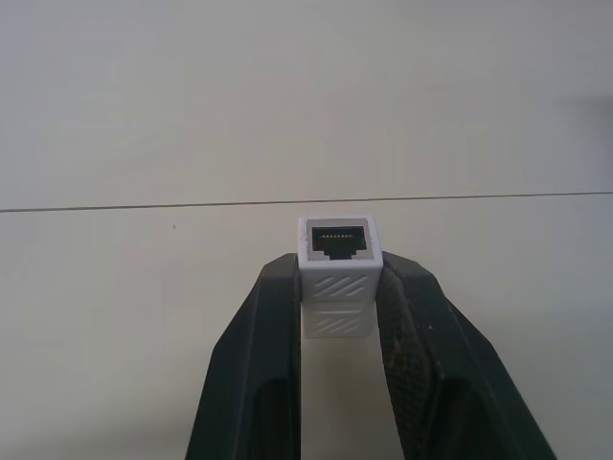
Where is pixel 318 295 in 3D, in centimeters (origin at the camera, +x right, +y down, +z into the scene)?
(0.3, 1.6, 9.4)

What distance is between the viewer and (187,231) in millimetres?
136

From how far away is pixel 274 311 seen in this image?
2.71 inches

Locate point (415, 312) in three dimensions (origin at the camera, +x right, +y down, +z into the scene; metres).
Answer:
(0.019, 0.015, 0.067)

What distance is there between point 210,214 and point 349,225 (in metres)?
0.067

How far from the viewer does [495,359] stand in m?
0.062

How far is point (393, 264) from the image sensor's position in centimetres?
8.5

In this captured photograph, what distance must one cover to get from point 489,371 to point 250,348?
0.128 feet

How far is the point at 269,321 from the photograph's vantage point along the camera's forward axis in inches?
2.63

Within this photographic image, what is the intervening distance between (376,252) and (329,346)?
3.3 cm

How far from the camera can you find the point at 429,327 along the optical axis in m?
0.064

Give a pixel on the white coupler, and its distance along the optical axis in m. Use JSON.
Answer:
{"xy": [337, 274], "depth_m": 0.089}

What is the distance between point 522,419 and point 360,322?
50mm

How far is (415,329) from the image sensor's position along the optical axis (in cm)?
6.5

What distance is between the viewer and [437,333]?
0.208 feet
